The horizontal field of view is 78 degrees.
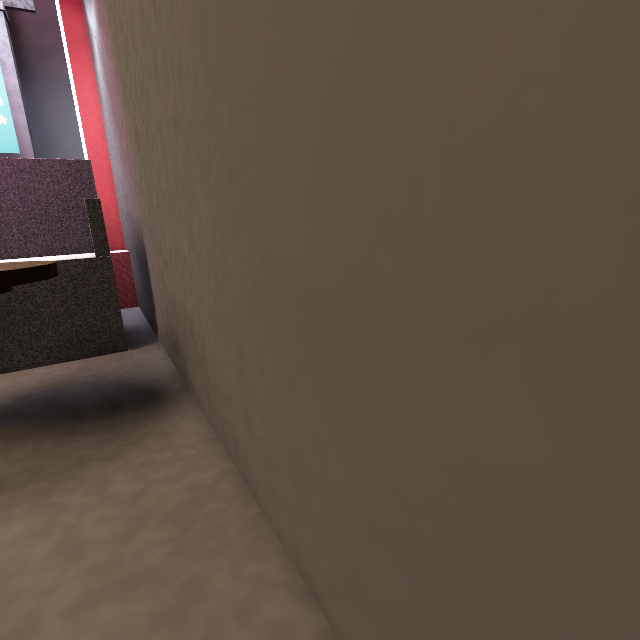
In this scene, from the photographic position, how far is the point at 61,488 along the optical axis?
868mm

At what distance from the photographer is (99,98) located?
2.96 meters

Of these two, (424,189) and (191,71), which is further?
(191,71)

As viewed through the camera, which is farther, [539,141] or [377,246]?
[377,246]

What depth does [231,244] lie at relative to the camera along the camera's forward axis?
640 mm

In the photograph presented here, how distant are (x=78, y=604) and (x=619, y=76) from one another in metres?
0.83

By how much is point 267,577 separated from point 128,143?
5.891 feet

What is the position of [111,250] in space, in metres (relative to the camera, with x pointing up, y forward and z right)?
(0.568, 3.204, -1.703)

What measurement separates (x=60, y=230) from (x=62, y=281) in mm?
622

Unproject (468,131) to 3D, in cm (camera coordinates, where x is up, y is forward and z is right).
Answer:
(10.4, 21.7, 8.2)

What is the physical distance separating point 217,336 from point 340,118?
604 millimetres

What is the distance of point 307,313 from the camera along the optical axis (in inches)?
17.10

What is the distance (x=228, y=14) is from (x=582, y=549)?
0.63 meters

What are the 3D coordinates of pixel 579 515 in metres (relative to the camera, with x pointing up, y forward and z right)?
(-0.099, 0.198, 0.131)

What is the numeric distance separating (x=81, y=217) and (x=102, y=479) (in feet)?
5.85

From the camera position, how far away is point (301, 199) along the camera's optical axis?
1.319 ft

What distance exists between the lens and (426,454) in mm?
295

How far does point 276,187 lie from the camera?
0.45 meters

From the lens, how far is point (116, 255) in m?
2.88

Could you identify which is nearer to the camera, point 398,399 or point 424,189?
point 424,189

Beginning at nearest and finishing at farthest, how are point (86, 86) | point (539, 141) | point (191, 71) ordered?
point (539, 141) → point (191, 71) → point (86, 86)

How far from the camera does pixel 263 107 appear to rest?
44.5 centimetres

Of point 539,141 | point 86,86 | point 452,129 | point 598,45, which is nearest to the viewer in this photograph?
point 598,45
